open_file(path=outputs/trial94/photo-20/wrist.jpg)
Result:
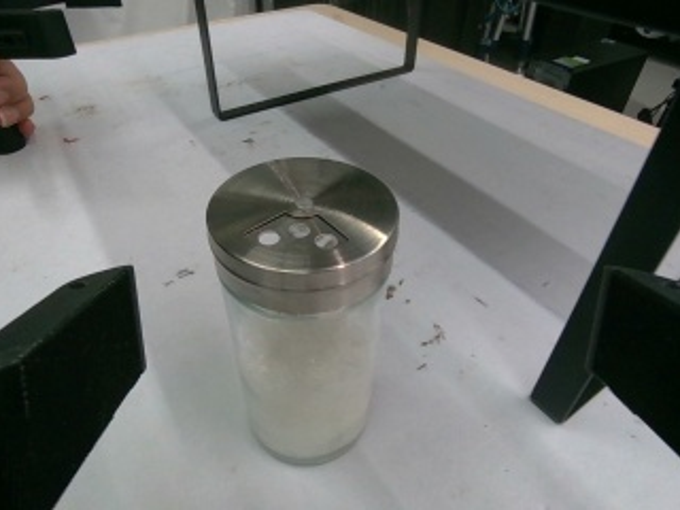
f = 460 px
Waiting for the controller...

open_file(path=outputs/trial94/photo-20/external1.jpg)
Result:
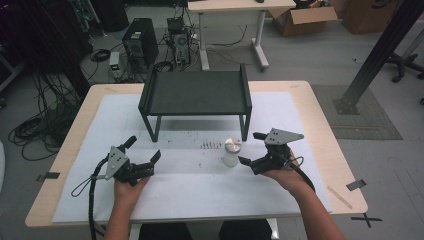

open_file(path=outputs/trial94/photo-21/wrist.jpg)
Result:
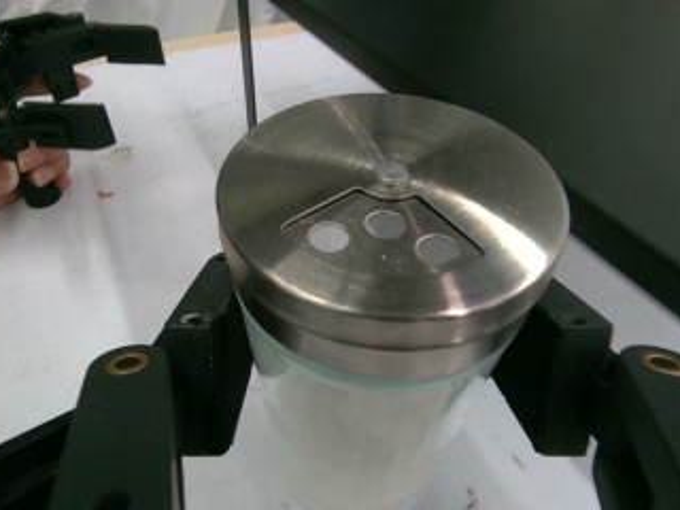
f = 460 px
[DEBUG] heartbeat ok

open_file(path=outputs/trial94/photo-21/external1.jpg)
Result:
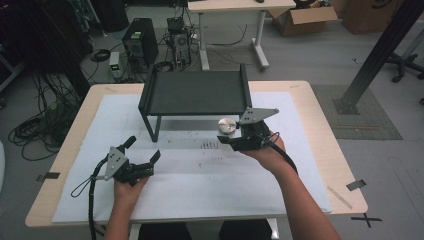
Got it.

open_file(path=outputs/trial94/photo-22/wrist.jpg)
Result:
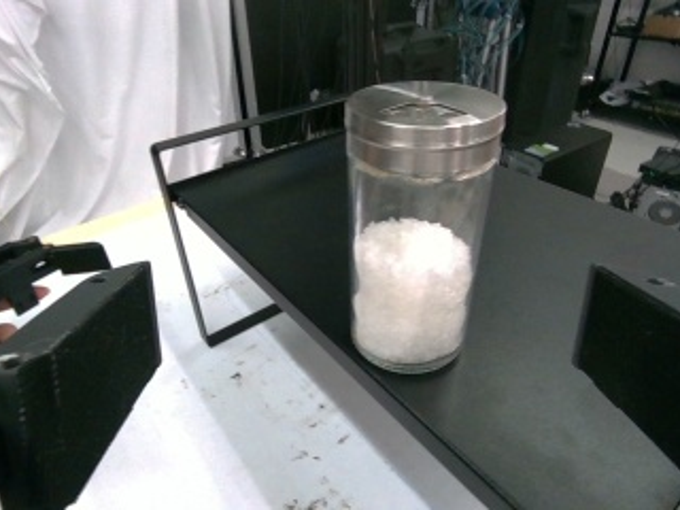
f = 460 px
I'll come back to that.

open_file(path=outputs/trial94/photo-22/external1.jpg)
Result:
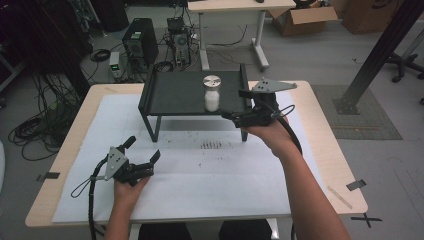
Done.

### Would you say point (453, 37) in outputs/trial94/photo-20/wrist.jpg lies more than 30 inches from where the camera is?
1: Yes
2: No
1

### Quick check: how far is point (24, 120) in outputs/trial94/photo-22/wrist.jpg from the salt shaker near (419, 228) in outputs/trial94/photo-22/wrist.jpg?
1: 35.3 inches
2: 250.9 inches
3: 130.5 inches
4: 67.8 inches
4

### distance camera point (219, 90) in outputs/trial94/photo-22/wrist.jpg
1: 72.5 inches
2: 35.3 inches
1

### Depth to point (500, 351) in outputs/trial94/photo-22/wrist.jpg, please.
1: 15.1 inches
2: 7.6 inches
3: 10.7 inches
2

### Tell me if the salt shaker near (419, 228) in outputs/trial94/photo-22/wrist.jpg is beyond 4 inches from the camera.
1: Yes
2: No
1

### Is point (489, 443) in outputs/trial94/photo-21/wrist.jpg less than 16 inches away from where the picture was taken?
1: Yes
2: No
1

